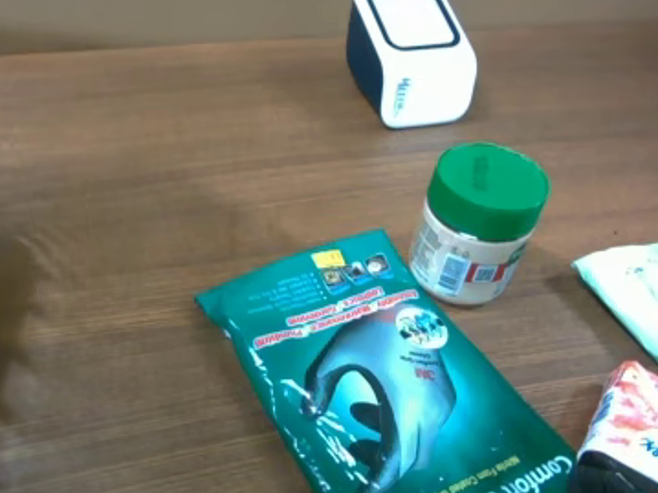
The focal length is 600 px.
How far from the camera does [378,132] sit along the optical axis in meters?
0.538

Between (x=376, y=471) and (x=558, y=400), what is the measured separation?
0.128m

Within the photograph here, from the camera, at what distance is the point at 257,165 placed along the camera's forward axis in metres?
0.482

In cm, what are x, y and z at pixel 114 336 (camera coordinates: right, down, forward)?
(-12.9, 5.4, 34.2)

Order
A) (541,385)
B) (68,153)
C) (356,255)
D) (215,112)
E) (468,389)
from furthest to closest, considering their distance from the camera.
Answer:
(215,112) → (68,153) → (356,255) → (541,385) → (468,389)

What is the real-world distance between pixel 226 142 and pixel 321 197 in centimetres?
10.4

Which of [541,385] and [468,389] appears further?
[541,385]

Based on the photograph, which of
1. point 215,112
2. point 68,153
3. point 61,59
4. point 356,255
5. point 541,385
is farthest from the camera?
point 61,59

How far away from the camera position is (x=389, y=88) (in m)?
0.518

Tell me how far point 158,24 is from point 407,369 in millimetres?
465

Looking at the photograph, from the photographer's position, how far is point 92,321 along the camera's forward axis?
34.8 cm

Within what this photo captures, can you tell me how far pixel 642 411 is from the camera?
0.316 meters

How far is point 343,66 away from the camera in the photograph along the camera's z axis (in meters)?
0.621

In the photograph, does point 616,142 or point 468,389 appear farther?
point 616,142

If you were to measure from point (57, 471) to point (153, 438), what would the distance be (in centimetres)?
4.9

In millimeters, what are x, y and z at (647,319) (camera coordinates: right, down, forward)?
(192, 45, 380)

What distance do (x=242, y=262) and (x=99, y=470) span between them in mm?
166

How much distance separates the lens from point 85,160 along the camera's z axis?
46.4cm

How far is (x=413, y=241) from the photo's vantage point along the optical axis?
1.435 feet

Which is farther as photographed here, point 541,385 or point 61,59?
point 61,59

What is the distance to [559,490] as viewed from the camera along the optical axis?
296mm

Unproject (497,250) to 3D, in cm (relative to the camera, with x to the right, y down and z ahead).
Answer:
(9.7, 0.3, 36.0)

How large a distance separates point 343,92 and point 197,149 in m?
0.167
